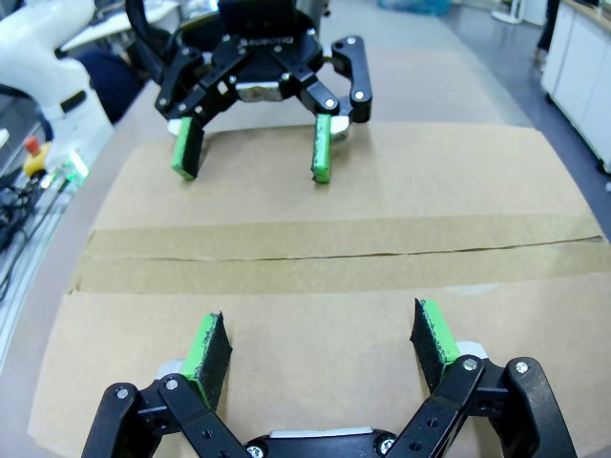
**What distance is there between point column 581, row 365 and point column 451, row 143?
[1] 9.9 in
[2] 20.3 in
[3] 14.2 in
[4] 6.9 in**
[4] 6.9 in

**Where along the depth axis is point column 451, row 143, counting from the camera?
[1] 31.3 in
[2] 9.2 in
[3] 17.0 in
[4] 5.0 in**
[2] 9.2 in

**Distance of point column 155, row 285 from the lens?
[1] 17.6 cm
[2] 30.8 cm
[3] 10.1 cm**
[1] 17.6 cm

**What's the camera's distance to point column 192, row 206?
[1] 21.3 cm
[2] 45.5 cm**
[1] 21.3 cm

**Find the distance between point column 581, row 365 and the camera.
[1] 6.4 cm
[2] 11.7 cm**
[2] 11.7 cm

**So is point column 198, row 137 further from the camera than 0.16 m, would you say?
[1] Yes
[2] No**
[1] Yes

